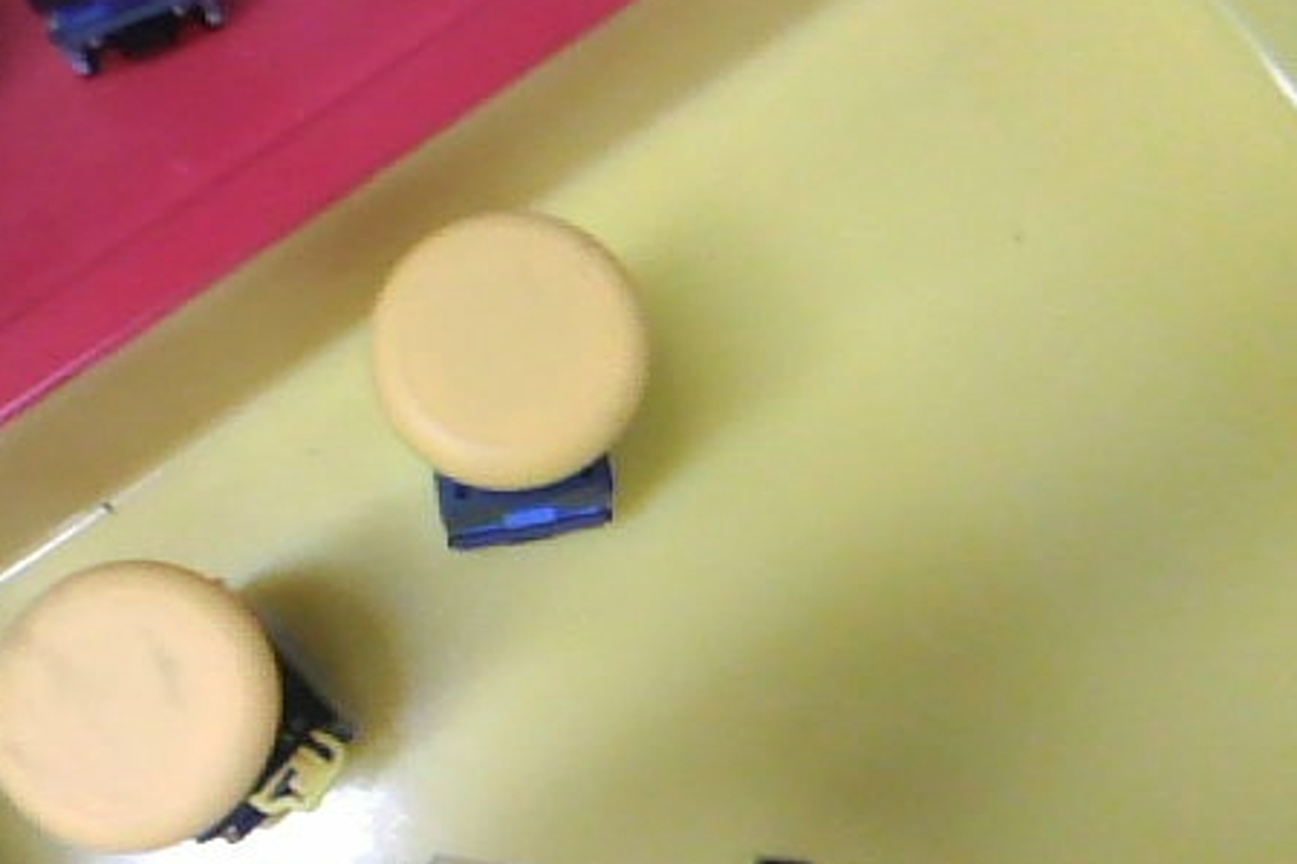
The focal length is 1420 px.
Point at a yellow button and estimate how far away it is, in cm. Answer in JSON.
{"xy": [512, 353], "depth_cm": 19.0}
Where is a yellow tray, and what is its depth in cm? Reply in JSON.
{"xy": [1018, 588], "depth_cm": 26.2}
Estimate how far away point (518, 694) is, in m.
0.261
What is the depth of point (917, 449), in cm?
26.5
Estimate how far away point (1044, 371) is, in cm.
26.7
